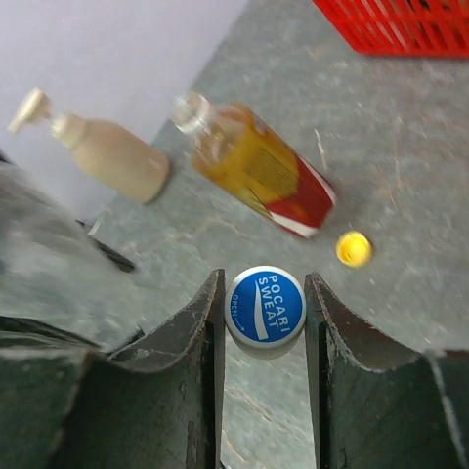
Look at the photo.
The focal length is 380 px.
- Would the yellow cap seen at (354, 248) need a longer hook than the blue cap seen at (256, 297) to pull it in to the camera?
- yes
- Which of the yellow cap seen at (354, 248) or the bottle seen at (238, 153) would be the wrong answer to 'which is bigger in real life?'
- the yellow cap
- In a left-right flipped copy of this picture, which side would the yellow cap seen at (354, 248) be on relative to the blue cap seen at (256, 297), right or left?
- left
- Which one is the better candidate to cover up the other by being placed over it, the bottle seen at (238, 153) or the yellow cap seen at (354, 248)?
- the bottle
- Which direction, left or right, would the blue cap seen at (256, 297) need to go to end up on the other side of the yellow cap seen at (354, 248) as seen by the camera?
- right
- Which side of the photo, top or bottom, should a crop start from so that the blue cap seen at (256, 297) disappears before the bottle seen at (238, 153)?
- bottom
